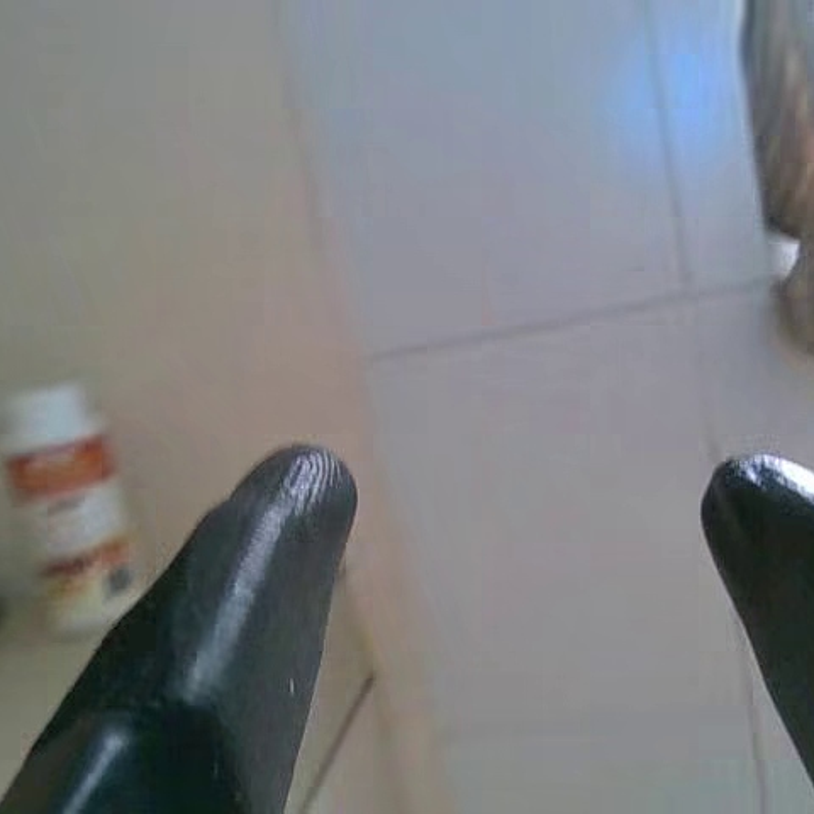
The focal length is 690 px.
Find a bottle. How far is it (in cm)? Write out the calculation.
Pixel: (61, 507)
Edge pixels: (41, 386), (99, 627)
Size in pixels = sqrt((99 - 41)^2 + (627 - 386)^2) = 248 px
Actual size ≈ 14.7 cm
Distance = focal length * actual size / size in pixels = 690 * 14.7 / 248 = 40.9 cm
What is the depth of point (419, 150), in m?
0.431
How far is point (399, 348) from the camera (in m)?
0.447
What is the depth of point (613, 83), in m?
0.409
